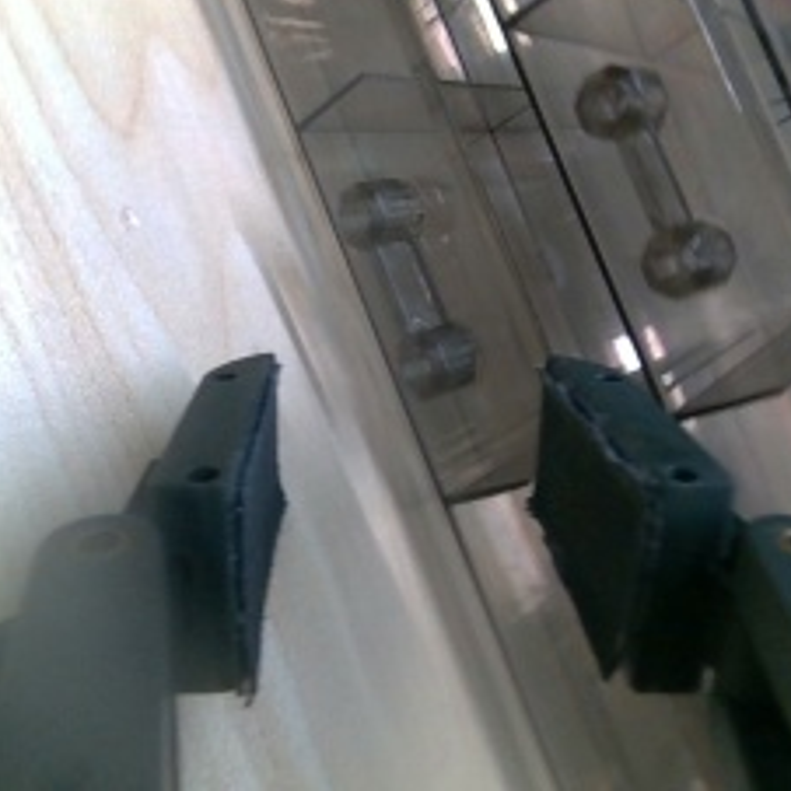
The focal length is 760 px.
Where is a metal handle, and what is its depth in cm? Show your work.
Pixel: (687, 257)
Opposite edges: (605, 68), (702, 290)
Size in pixels = sqrt((702 - 605)**2 + (290 - 68)**2) = 242 px
Physical size ~ 3.6 cm
Distance from the camera = focal length * physical size / size in pixels = 760 * 3.6 / 242 = 11.3 cm
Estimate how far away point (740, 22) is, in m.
0.102
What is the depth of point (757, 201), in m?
0.105
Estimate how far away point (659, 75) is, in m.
0.109
